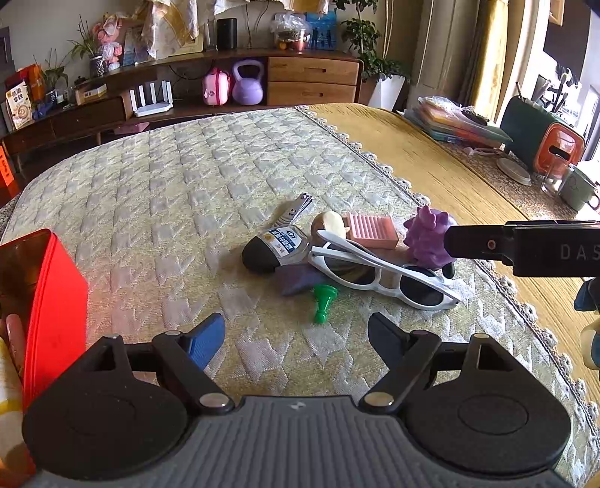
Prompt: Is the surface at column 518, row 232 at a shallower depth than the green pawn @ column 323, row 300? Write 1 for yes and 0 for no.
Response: 1

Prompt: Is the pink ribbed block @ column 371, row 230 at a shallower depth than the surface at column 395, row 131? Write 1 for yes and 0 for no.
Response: 1

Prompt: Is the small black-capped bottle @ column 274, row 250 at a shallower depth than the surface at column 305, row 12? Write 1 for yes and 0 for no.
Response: 1

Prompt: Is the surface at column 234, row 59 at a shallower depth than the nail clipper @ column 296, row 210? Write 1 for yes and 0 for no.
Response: 0

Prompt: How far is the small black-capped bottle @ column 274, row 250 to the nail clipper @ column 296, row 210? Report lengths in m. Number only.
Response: 0.064

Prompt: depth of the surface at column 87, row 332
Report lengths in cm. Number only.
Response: 16.3

